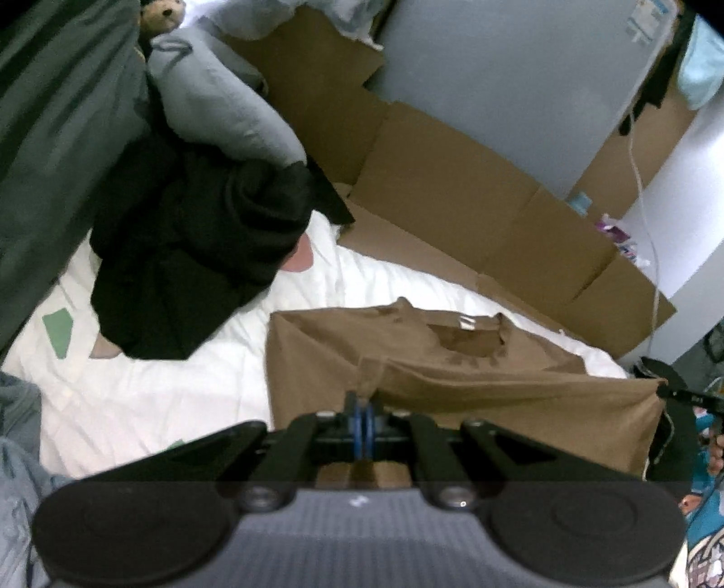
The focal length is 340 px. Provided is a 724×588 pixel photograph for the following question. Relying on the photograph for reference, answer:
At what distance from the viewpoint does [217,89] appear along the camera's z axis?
262 mm

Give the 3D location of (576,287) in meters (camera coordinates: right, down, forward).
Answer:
(0.444, -0.057, 0.576)

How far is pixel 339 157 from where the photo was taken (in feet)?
1.917

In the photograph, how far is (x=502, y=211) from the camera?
551 mm

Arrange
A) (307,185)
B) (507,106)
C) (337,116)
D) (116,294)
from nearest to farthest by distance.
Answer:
(116,294) → (307,185) → (507,106) → (337,116)

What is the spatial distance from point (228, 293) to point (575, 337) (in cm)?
69.6

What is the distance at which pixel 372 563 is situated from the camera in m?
0.041

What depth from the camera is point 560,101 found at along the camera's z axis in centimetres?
41.1

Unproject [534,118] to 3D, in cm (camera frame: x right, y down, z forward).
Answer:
(30.7, -34.6, 44.8)

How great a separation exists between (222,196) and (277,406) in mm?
211

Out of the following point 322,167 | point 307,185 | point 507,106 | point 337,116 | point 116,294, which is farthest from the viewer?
point 322,167

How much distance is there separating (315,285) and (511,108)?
0.457 metres

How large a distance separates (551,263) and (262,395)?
572mm

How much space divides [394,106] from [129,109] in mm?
420

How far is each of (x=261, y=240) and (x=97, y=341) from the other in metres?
0.200

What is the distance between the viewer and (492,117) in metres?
0.472

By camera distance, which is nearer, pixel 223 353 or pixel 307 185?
pixel 223 353

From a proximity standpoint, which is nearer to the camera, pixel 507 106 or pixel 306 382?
pixel 306 382

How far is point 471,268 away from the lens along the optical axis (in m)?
0.633

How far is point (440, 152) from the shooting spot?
20.68 inches

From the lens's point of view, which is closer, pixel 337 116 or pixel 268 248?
pixel 268 248

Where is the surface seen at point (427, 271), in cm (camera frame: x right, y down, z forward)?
(11.8, -7.6, 56.6)

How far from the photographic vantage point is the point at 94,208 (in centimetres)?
26.0
